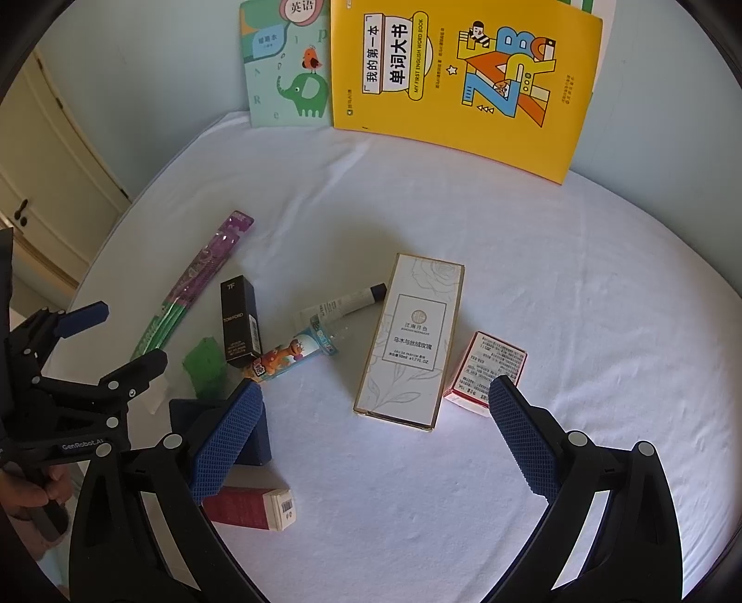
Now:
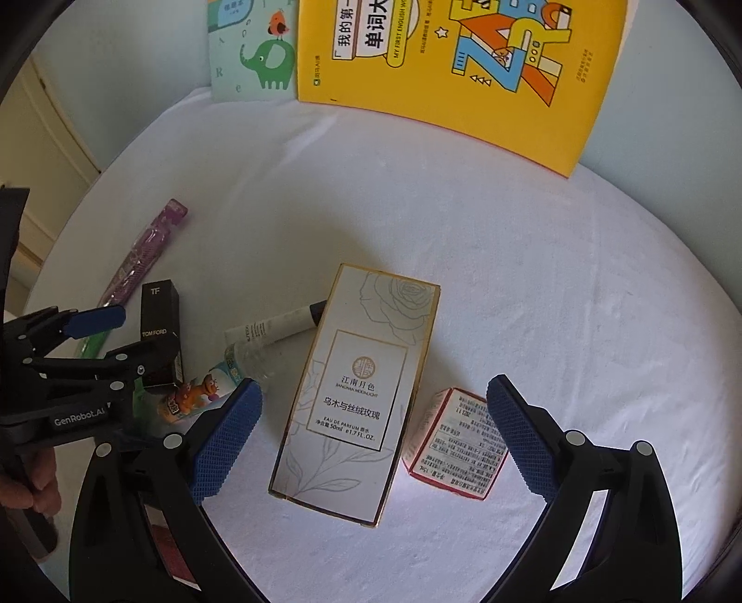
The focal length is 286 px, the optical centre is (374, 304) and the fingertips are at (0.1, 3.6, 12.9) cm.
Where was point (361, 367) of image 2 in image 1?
[417, 316]
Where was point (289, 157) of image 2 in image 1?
[335, 178]
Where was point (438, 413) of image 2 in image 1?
[468, 349]
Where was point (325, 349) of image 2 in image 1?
[392, 307]
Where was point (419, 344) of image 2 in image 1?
[453, 301]
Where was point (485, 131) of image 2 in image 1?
[491, 151]
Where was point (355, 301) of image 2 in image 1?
[409, 276]
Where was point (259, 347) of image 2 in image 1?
[331, 319]
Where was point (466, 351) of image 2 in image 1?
[483, 318]
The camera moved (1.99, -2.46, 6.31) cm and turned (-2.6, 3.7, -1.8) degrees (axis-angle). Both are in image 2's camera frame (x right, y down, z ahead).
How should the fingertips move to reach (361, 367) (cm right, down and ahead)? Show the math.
Same point in image 1: (417, 316)
Lens distortion: small
Without the rotation = (417, 316) rotated by (2.6, -3.7, 1.8) degrees = (398, 304)
Shift in y = 304 - 367 = -63 px
Pixels from centre = 304 - 304 = 0 px
Depth = (focal length · move down - pixels from centre · move ahead) / shift = (286 · (-2.46) - 0 · 6.31) / (-63) = (-703.56 - 0) / (-63) = -703.56 / (-63) = 11.2 cm
Right of the camera = (x - centre x) · depth / focal length = (361 - 374) · 11.2 / 286 = -0.5 cm
Down from the camera = (y - centre y) · depth / focal length = (367 - 304) · 11.2 / 286 = 2.5 cm
Offset = (right, down, depth) - fingertips = (-0.5, 2.5, 11.2) - (0.1, 3.6, 12.9) = (-0.6, -1.1, -1.7) cm
Between the fingers? maybe
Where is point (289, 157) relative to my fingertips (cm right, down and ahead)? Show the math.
Same point in image 1: (335, 178)
Lens distortion: too large to triangulate
Estimated depth ≈ 23.5 cm
Right of the camera ≈ -8.0 cm
Down from the camera ≈ -13.8 cm
Offset = (right, down, depth) - fingertips = (-8.0, -13.8, 23.5) - (0.1, 3.6, 12.9) = (-8.1, -17.4, 10.6) cm
Between the fingers? no
